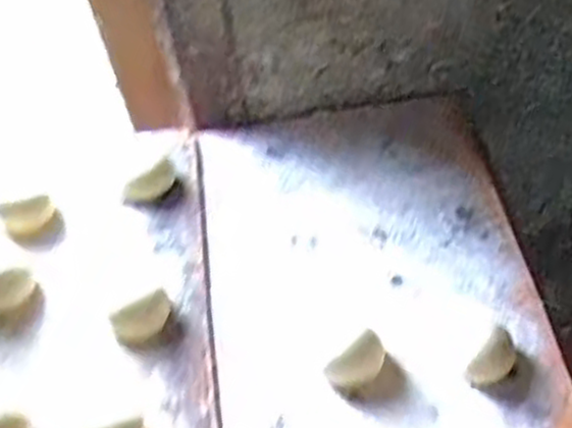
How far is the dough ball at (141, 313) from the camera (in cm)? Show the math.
Endpoints: (114, 333), (173, 301)
Actual size ~ 4.3 cm
Apparent size = sqrt((173 - 114)**2 + (333 - 301)**2) = 67 px
Focal length ~ 810 px
Depth = focal length * actual size / apparent size = 810 * 4.3 / 67 = 52.0 cm
